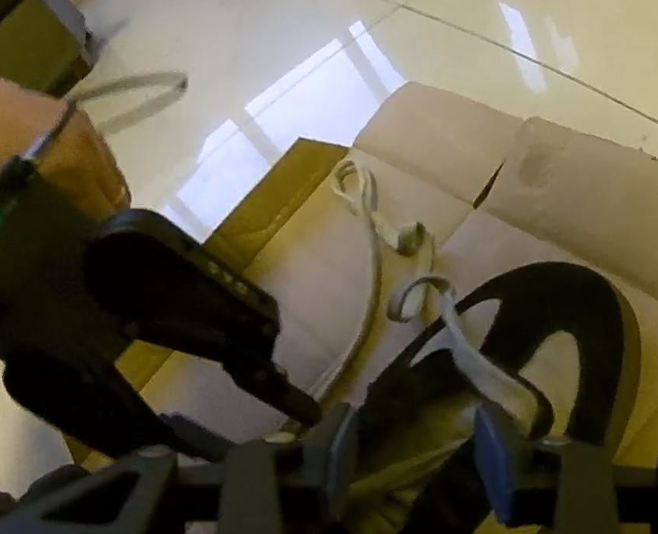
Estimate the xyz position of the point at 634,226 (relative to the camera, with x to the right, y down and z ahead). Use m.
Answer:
(0.146, -0.020, 0.251)

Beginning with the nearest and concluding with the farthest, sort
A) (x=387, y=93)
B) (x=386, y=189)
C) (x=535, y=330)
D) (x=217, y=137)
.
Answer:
(x=535, y=330) → (x=386, y=189) → (x=387, y=93) → (x=217, y=137)

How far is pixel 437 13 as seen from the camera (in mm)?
507

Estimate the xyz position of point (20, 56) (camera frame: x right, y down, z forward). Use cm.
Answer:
(-67.6, -44.3, 105.5)

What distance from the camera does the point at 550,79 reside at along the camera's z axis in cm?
37.2

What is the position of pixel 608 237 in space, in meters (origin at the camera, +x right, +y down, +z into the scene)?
(0.136, -0.015, 0.261)

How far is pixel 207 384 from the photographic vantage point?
1.231 feet

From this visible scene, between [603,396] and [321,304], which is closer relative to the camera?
[603,396]

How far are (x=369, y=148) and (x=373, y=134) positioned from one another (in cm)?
1.2

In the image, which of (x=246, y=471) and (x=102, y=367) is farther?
(x=102, y=367)

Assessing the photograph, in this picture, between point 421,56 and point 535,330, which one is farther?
point 421,56

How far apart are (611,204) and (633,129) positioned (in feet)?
0.264

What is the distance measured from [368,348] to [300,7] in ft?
1.770

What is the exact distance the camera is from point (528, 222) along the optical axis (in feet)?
0.986

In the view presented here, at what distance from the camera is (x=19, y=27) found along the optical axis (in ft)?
3.339

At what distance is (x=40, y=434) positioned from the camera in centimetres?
45.4

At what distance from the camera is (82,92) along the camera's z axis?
1085 millimetres

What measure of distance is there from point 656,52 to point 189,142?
1.556 feet

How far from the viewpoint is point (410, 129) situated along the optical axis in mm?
394

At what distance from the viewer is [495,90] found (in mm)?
396

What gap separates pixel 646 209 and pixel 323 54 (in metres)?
0.409

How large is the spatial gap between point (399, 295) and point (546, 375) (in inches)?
5.09

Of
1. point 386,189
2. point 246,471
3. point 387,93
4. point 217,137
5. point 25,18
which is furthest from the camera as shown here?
point 25,18
